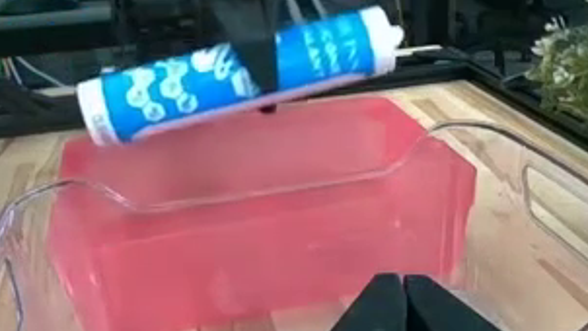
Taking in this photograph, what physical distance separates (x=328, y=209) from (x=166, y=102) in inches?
4.14

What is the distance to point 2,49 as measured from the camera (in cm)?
111.2

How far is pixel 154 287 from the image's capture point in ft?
1.17

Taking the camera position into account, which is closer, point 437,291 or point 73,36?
point 437,291

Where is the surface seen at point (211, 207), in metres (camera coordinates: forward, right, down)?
(0.344, -0.043, 0.023)

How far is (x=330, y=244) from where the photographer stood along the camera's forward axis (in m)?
0.37

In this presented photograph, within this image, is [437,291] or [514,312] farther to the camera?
[514,312]

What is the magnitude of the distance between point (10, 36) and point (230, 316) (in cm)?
90.2

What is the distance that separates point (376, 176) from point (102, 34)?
34.94 inches

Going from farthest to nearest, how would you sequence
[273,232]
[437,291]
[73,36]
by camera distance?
[73,36]
[273,232]
[437,291]

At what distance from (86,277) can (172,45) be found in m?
0.42

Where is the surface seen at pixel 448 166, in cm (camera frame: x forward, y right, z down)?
(36.8, 9.2, 0.1)

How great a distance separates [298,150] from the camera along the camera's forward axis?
1.612 feet

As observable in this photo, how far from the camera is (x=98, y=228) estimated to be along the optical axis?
13.21 inches

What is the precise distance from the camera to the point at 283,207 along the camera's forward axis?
0.35m

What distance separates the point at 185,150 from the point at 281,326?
6.01 inches

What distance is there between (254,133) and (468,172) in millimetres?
173

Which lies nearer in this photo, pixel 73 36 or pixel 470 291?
pixel 470 291

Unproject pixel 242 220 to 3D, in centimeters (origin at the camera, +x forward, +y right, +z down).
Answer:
(35.0, -2.7, 3.1)

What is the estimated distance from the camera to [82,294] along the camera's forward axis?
35.0 centimetres

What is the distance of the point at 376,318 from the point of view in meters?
0.08

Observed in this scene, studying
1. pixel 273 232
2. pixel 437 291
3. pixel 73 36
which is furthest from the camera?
pixel 73 36

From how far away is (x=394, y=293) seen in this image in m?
0.09
